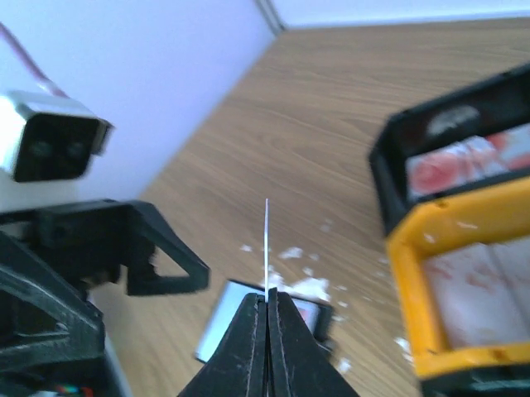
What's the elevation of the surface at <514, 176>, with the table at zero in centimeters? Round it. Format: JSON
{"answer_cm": 8}
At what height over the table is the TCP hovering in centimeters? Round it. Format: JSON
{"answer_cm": 25}
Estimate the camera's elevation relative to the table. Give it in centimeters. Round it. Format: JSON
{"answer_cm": 33}
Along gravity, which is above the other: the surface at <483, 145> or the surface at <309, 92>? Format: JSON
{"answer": "surface at <483, 145>"}
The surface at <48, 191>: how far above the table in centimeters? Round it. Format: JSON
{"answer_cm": 27}
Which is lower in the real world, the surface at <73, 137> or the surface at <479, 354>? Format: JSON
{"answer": "surface at <479, 354>"}
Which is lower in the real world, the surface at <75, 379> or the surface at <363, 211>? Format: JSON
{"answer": "surface at <363, 211>"}
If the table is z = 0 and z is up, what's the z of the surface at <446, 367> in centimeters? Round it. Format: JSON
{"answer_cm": 6}
